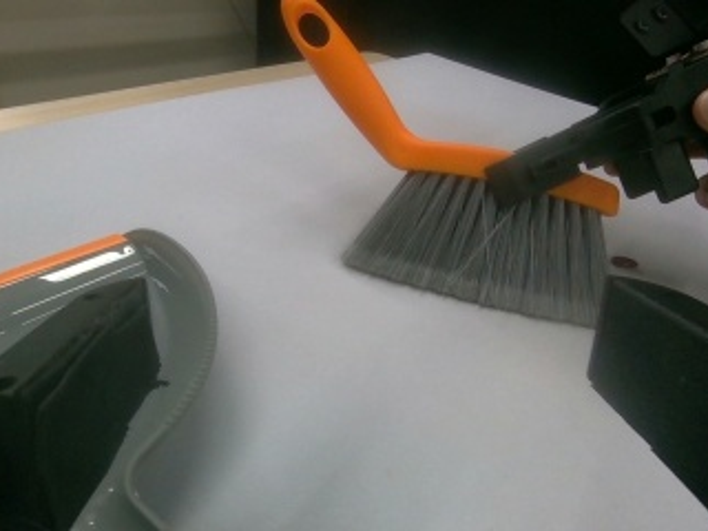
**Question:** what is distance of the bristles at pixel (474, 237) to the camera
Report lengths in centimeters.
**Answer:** 25.5cm

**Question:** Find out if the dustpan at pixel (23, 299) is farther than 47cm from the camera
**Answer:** no

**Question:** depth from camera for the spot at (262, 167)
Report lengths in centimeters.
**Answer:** 34.5cm

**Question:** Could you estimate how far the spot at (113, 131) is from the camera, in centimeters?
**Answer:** 36.0cm

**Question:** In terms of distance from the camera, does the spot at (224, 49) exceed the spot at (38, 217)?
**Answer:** yes

